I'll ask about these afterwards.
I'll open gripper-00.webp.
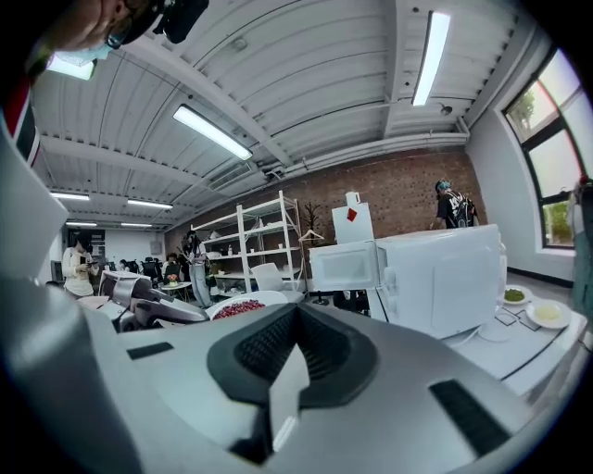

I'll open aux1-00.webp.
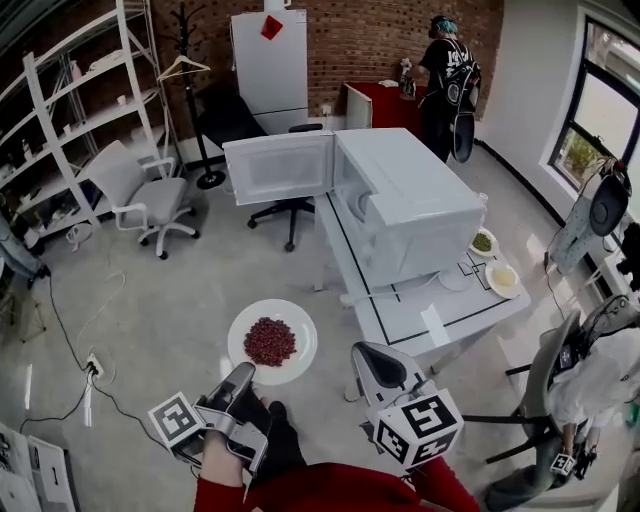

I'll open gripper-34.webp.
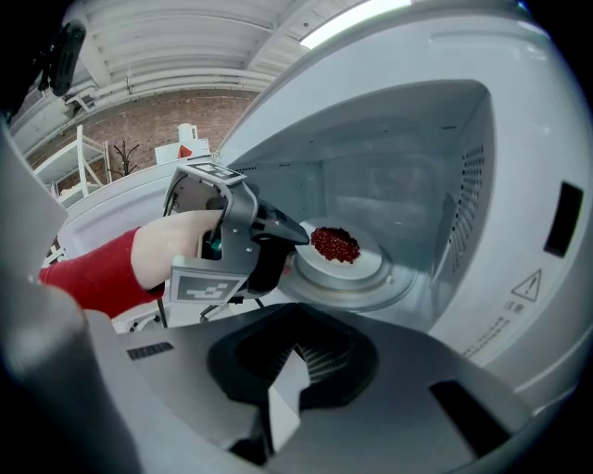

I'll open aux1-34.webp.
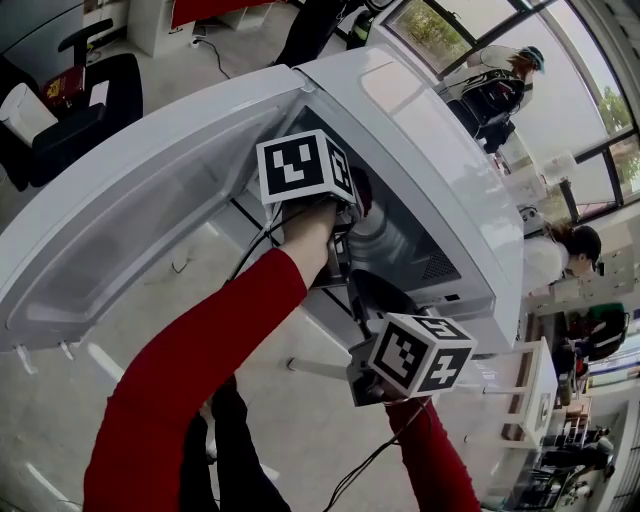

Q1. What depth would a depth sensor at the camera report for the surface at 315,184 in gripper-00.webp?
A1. 8.2 ft

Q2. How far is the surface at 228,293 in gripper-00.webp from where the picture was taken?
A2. 8.2 ft

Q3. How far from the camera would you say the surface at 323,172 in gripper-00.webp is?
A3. 8.0 ft

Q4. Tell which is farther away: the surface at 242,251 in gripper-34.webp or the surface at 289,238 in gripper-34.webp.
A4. the surface at 289,238 in gripper-34.webp

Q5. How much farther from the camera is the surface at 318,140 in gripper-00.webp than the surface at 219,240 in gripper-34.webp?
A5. 6.4 ft

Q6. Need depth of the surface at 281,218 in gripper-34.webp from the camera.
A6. 0.6 ft

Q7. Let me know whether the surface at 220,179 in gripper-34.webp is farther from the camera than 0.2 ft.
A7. yep

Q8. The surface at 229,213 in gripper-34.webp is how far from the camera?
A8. 0.4 ft

